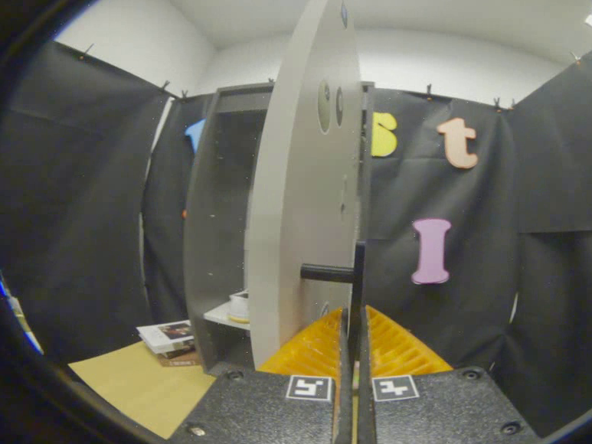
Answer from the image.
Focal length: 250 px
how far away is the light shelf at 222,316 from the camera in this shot 0.577 m.
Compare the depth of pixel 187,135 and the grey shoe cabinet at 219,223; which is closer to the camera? The grey shoe cabinet at 219,223.
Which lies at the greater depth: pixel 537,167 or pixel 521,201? Pixel 521,201.
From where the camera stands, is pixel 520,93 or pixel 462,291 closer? Pixel 462,291.
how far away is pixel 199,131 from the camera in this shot 1.173 m.
